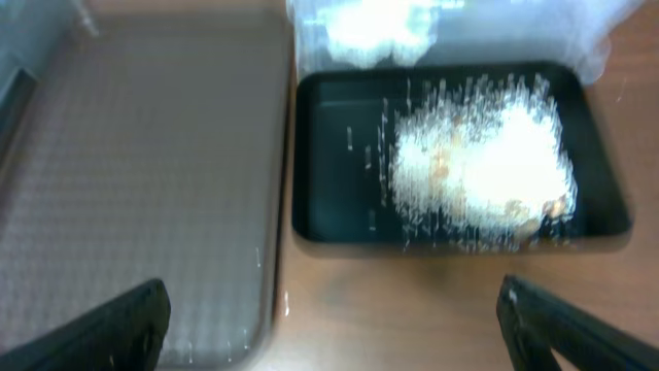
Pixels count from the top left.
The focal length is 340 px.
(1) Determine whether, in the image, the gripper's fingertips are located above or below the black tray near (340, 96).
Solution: The gripper's fingertips appear below the black tray near (340, 96) in the image.
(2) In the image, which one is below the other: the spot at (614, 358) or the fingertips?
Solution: In the image, the spot at (614, 358) is below the fingertips.
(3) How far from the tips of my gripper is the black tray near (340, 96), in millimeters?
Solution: About 298 millimeters straight-line.
